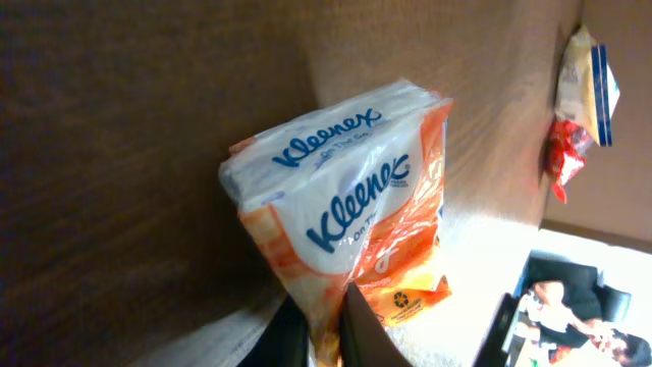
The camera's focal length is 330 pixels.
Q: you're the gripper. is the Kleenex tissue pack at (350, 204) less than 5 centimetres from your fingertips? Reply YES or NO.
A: YES
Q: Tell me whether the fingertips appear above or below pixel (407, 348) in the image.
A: above
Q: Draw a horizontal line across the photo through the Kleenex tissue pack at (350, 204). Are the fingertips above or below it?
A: below
